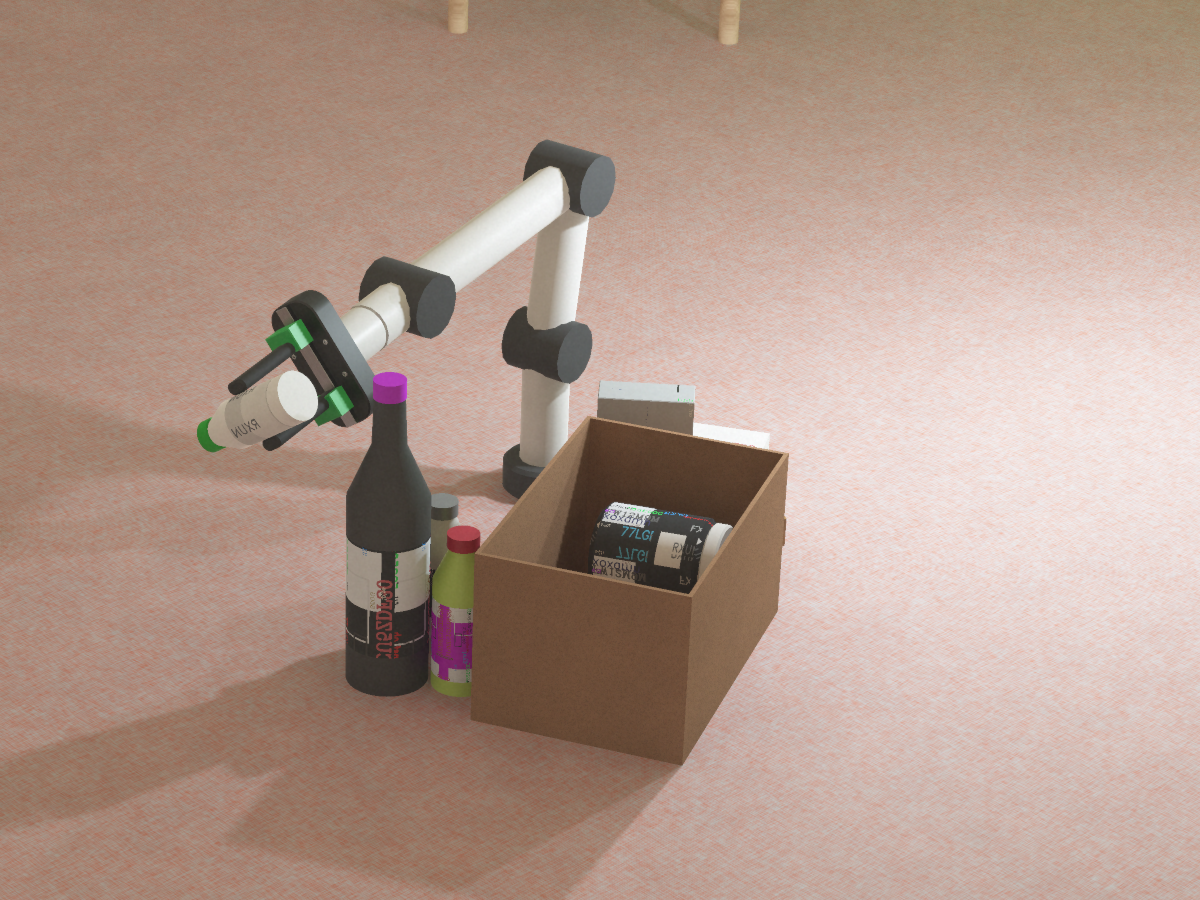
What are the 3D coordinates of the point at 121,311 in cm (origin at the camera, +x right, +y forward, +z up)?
(-54.1, 370.4, 15.7)

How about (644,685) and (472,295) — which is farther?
(472,295)

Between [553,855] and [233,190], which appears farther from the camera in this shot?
[233,190]

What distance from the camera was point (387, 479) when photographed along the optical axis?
2.89 metres

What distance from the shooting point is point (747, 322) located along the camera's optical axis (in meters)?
3.74

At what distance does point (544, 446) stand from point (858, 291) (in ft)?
2.17

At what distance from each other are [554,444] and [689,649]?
1.716ft

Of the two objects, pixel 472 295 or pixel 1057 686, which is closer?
pixel 1057 686

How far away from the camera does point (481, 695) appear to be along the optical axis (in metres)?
2.93

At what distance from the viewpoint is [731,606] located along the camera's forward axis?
9.698ft

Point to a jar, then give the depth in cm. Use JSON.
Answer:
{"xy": [654, 546], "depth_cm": 303.2}

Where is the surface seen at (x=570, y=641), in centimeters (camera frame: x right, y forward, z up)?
(-2.6, 287.1, -16.8)

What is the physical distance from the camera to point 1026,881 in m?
2.75

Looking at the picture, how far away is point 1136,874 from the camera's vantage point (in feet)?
9.06

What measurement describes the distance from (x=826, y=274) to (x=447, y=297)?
2.943ft

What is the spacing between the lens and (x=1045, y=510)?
10.999 feet

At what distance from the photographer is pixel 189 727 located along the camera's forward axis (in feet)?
9.55

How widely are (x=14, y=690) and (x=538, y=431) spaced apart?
62.6 centimetres
